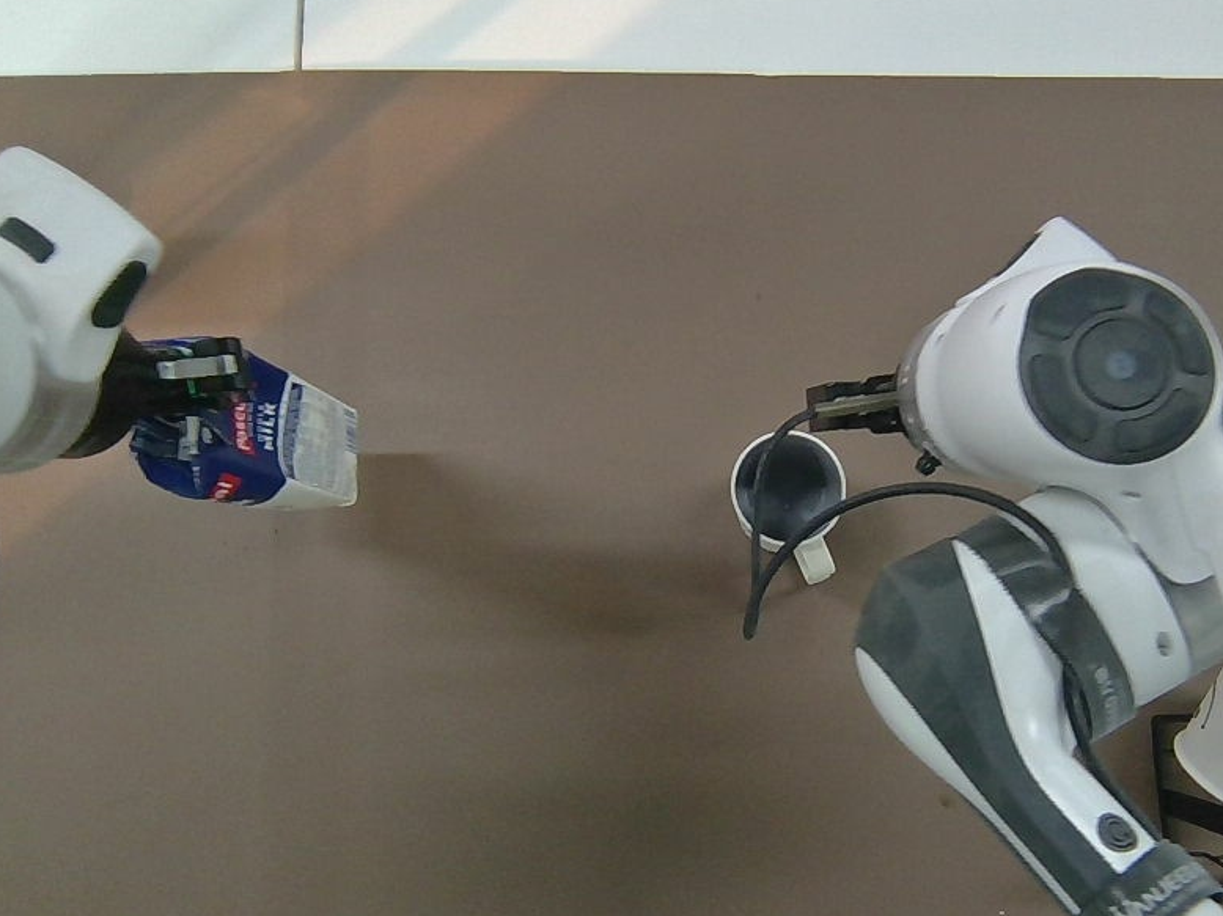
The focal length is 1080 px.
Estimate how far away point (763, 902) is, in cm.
82.4
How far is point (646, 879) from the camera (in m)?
0.829
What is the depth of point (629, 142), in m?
0.888
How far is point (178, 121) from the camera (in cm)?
89.0
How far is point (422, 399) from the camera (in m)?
0.876
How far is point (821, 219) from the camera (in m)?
0.886
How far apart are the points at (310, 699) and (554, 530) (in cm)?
23.0
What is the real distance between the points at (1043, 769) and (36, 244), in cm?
42.9
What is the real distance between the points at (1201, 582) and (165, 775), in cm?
77.5
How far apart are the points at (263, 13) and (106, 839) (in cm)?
68.3
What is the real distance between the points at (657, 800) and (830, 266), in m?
0.450
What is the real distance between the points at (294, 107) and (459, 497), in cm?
35.5
